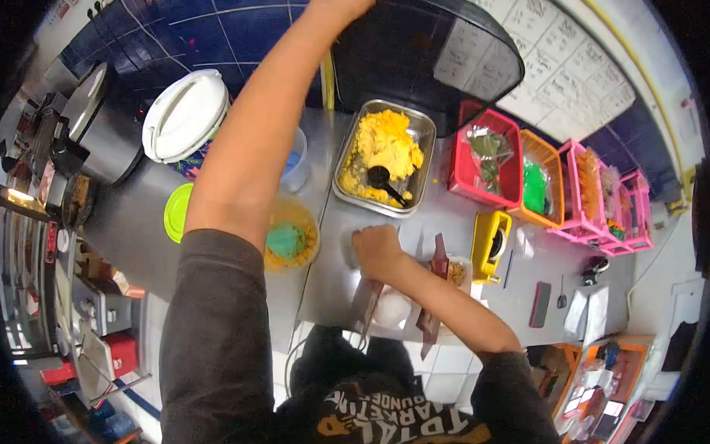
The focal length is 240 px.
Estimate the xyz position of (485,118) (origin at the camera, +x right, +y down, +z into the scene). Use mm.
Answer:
(415, -325, 618)

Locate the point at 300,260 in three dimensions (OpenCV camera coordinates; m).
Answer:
(-0.132, 0.093, 0.567)

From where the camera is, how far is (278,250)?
51.4 centimetres

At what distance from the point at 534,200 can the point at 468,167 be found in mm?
256

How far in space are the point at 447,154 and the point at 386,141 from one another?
208 mm

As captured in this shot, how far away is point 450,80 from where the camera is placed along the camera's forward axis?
506mm

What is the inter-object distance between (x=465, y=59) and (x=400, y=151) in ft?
1.032

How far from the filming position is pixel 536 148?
606 millimetres

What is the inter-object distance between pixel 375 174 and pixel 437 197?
195mm

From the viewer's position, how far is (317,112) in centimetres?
73.3

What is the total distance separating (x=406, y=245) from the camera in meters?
0.612

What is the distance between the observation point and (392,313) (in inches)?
20.11

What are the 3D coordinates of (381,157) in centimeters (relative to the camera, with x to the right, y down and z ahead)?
(6.9, -16.5, 59.3)

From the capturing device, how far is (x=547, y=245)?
1.990 feet

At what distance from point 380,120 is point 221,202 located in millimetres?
528

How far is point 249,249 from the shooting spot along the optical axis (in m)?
0.167

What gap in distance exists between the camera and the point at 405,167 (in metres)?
0.593
